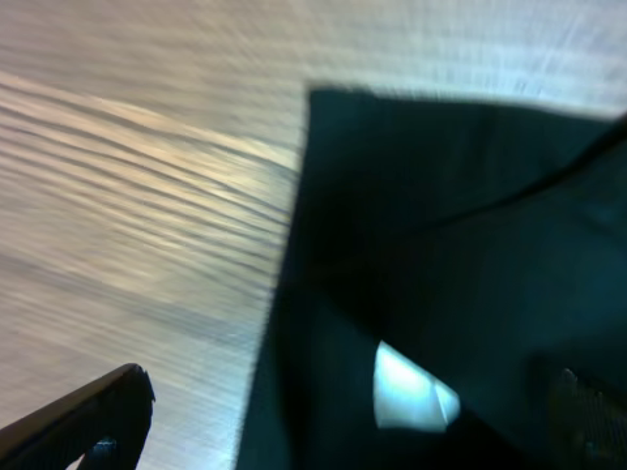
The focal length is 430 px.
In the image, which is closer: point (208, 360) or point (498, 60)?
point (498, 60)

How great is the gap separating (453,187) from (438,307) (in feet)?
0.153

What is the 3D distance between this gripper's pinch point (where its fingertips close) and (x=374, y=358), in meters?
0.076

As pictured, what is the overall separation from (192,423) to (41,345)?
75 millimetres

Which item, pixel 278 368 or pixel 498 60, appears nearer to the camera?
pixel 498 60

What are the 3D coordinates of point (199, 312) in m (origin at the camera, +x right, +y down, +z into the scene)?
(-0.046, 0.032, 0.178)

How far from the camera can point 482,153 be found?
0.491 ft

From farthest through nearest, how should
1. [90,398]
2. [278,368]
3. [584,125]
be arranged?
[278,368] → [584,125] → [90,398]

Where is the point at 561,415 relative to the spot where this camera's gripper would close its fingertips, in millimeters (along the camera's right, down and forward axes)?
(45, 4, -9)

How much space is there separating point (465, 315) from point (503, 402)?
0.122 feet

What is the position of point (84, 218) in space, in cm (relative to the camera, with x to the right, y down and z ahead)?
(-9.5, -0.7, 18.4)

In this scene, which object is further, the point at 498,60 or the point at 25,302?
the point at 25,302

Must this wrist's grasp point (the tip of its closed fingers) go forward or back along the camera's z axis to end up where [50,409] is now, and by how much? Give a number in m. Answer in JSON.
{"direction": "back", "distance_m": 0.021}

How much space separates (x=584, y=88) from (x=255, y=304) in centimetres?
14.8

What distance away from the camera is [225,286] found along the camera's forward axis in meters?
0.175

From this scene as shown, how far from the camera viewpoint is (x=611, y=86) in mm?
140

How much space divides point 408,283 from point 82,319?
0.455ft

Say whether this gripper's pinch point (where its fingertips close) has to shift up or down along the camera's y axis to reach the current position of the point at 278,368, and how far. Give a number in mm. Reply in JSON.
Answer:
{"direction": "down", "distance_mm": 20}

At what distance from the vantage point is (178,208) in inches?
6.92

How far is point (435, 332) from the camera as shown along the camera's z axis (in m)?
0.162

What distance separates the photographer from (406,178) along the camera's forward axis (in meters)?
0.157

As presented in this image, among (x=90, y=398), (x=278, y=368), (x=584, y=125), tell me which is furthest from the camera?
(x=278, y=368)

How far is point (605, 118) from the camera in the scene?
142 mm

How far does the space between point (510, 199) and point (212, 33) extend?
0.130 meters

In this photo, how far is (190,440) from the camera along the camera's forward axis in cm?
18.5

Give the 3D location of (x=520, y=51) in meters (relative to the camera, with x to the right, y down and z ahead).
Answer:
(0.075, -0.066, 0.145)

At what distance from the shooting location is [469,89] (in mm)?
150
